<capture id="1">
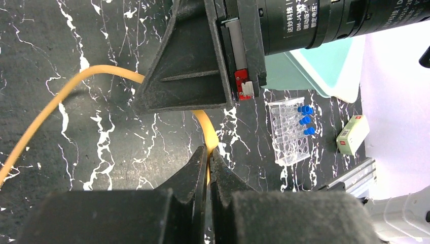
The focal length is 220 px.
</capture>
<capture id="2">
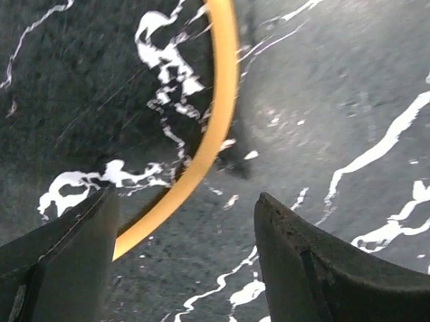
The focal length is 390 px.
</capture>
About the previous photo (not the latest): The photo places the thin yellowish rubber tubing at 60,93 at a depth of 25.1 cm.
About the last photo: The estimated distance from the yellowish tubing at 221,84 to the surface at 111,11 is 4.2 cm.
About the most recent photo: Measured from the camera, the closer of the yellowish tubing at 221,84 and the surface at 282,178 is the yellowish tubing at 221,84.
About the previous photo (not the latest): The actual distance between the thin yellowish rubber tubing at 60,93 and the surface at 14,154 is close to 8.7 cm.
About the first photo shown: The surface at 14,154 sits 24.9 cm from the camera.
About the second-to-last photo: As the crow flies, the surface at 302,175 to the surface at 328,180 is 11.7 cm.
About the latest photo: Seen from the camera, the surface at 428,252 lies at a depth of 20.2 cm.
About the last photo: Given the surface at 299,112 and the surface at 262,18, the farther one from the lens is the surface at 299,112.
